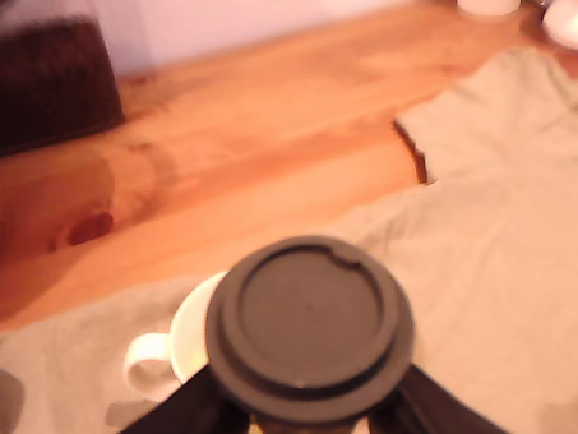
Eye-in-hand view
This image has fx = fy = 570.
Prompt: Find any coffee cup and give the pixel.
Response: (x=190, y=354)

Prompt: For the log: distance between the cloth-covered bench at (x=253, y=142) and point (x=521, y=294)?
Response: approx 10.1 inches

